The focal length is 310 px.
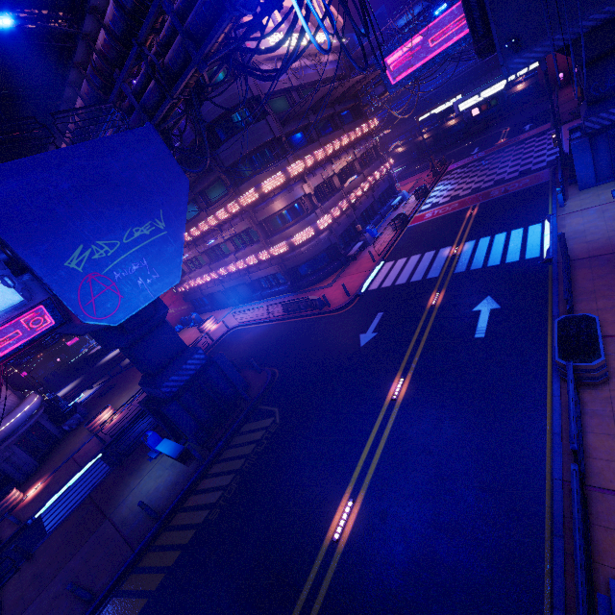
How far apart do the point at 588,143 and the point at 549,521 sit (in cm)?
1888

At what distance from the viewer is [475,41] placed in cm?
1644

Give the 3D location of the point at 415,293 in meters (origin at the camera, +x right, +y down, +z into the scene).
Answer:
(6.23, -0.80, 17.72)

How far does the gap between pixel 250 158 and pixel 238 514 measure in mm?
23073

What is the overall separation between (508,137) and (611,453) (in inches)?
1636

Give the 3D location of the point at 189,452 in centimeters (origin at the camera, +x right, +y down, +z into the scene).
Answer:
(-600, 737, 1566)

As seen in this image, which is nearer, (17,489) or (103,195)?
(103,195)

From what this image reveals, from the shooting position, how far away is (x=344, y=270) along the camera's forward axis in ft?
87.3

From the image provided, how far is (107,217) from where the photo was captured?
11797 millimetres

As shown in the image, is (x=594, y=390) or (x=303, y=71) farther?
(x=303, y=71)

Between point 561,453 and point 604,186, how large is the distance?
1664 cm

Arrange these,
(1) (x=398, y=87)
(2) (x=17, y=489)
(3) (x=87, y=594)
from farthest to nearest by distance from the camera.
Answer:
(1) (x=398, y=87)
(2) (x=17, y=489)
(3) (x=87, y=594)

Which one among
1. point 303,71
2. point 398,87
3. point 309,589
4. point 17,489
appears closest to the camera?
point 309,589

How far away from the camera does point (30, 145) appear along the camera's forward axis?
20.9 meters

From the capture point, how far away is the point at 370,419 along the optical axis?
460 inches

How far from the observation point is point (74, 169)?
11234 mm

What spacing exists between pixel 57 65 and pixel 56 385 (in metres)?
54.3

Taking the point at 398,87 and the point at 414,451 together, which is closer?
the point at 414,451

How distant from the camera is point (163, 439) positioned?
16531mm

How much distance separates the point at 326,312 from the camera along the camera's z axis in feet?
70.7

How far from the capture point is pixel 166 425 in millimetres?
16344

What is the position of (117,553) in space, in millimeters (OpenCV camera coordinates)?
(-7589, 9857, 12297)

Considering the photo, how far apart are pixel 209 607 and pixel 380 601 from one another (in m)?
5.27
